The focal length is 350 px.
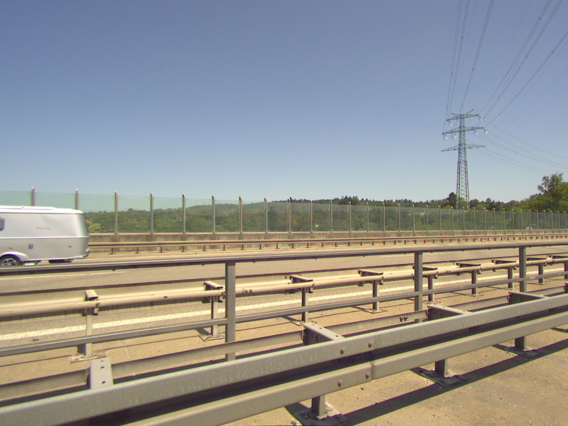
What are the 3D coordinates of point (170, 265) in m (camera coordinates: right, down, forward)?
(-4.32, 1.90, 13.45)

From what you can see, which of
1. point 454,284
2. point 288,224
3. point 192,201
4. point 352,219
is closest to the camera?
point 454,284

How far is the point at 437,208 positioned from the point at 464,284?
30.8 metres

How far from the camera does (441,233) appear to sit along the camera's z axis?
3409 centimetres

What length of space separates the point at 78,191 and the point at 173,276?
43.5ft

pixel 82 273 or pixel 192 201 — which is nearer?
pixel 82 273

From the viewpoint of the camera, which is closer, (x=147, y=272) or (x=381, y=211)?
(x=147, y=272)

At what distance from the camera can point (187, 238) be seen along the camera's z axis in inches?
868

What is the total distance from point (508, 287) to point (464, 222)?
3414 cm

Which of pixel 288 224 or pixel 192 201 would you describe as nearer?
pixel 192 201

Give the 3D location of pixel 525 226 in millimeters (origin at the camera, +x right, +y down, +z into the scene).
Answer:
(31576, 1648, 44488)

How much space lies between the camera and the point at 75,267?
12954 mm

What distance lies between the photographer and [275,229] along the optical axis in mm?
26480

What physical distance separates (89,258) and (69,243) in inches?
33.8

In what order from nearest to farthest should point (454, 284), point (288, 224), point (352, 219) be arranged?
point (454, 284) < point (288, 224) < point (352, 219)

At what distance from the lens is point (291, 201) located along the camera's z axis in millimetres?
27206

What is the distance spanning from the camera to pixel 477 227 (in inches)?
1541

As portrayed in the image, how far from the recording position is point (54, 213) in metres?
12.6

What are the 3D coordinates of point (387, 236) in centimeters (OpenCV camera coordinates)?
(914, 201, 3046)

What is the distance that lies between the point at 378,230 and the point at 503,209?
21010 mm

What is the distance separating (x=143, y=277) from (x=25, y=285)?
277 centimetres

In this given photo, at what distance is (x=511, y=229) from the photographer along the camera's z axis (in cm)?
4249

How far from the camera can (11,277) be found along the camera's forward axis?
10.5 meters
